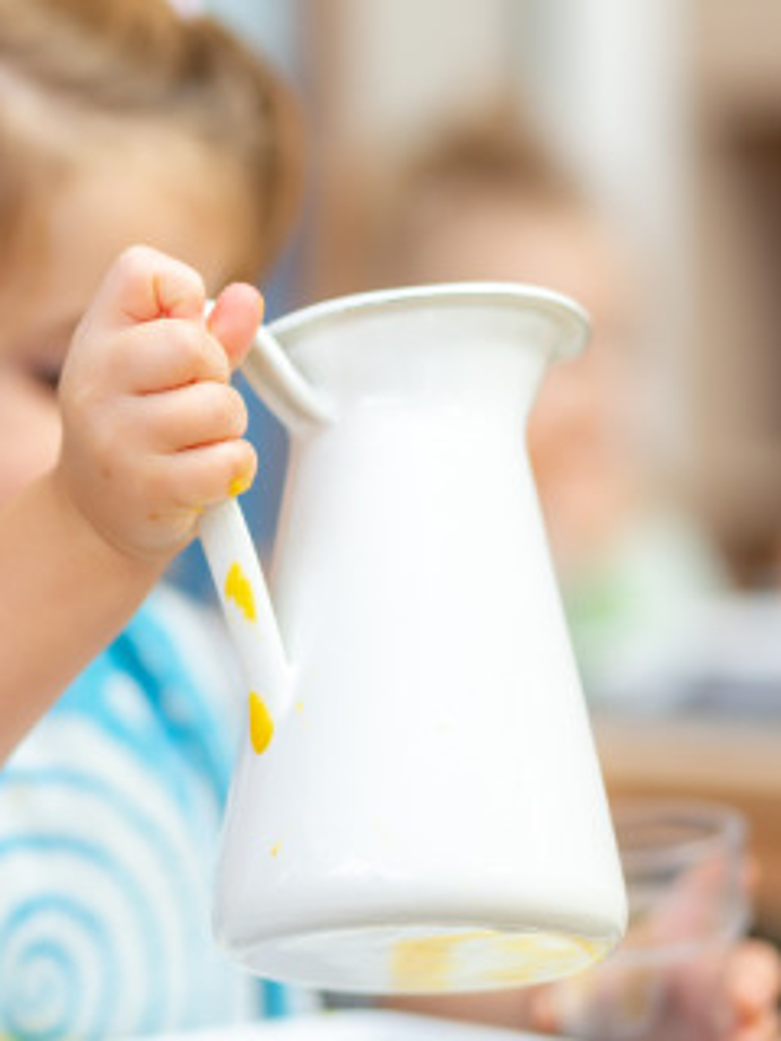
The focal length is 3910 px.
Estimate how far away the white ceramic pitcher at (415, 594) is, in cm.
67.1
